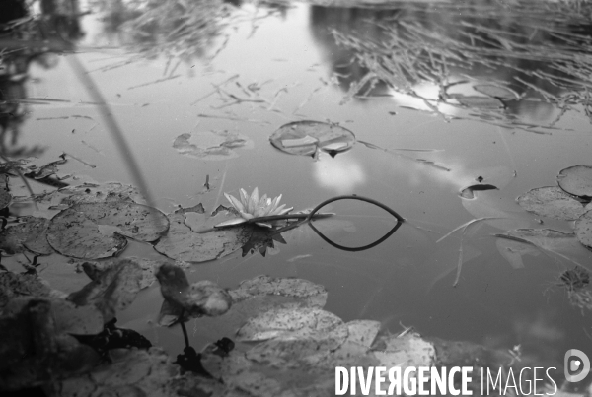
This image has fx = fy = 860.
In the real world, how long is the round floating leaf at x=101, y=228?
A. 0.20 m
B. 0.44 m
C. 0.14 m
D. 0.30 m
A

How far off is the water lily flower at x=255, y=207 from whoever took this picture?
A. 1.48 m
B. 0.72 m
A

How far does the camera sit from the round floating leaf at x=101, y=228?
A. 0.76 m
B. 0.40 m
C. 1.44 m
C

